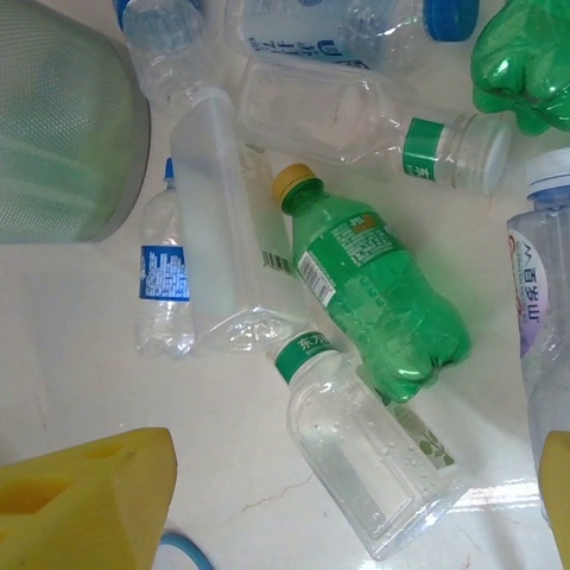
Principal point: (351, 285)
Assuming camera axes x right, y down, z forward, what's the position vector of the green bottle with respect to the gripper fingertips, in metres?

(0.013, -0.030, 0.155)

